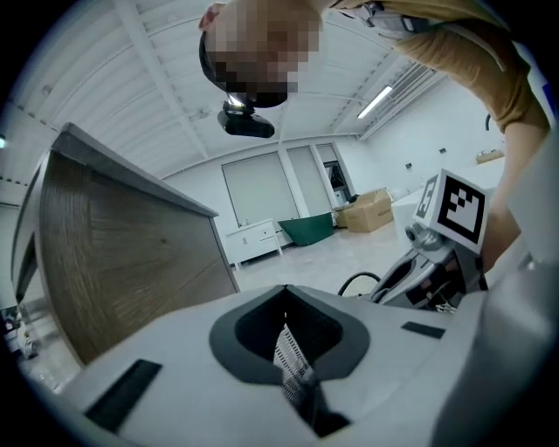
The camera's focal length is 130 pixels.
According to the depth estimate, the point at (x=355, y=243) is 1.81 m from the camera.
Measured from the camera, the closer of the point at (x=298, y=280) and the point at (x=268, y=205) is the point at (x=298, y=280).
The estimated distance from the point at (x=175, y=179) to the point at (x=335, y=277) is 3.99 m.
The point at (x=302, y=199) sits 3.37 m from the camera.
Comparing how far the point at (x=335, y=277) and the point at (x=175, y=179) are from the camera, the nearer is the point at (x=335, y=277).
